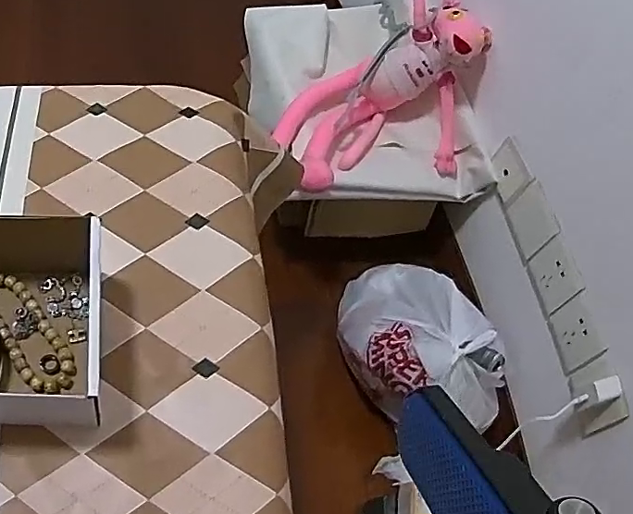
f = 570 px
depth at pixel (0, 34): 108.1 centimetres
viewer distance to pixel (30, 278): 37.1 centimetres
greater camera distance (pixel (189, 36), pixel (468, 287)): pixel (189, 36)
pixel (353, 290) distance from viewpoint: 90.1 centimetres
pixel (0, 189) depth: 40.2 centimetres
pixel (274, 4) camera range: 139.3 centimetres
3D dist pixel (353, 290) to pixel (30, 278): 59.3 centimetres
